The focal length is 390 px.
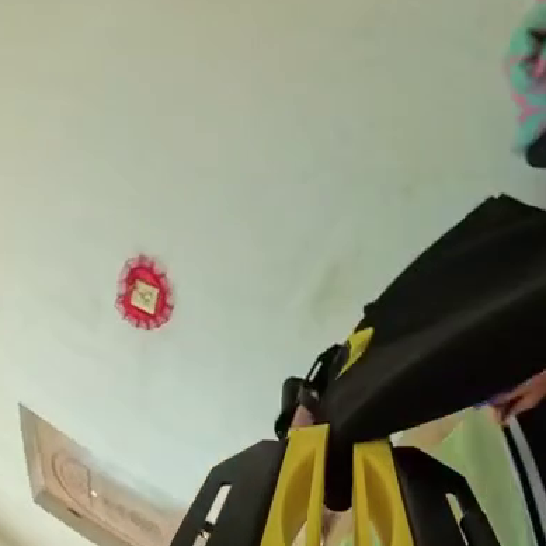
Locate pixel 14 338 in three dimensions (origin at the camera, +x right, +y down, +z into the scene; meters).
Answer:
(-1.263, 0.208, 1.753)

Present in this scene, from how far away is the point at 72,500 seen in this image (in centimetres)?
217.5

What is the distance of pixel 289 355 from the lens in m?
1.273

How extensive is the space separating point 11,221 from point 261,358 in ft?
4.031

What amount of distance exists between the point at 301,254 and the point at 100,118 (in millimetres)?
835

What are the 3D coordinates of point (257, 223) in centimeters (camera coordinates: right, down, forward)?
(-4.7, -14.6, 121.8)

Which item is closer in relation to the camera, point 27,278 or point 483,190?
point 483,190

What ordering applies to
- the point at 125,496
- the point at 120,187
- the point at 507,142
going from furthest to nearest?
the point at 125,496 → the point at 120,187 → the point at 507,142

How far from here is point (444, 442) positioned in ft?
2.930

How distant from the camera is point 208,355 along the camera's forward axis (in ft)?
4.534

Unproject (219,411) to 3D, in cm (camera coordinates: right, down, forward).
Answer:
(-21.0, 50.5, 142.3)

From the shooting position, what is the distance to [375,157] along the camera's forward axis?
106.5 cm

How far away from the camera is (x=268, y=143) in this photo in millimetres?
1155

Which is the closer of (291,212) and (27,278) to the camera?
(291,212)

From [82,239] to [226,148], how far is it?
65.0 centimetres

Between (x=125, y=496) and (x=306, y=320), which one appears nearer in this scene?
(x=306, y=320)

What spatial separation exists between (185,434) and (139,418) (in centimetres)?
23.4

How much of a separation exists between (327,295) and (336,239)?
0.168m

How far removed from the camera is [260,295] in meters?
1.264

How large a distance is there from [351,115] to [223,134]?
36.1cm

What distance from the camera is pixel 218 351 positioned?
1.365 m

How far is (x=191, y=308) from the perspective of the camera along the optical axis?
53.54 inches

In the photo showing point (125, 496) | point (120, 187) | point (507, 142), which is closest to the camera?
point (507, 142)
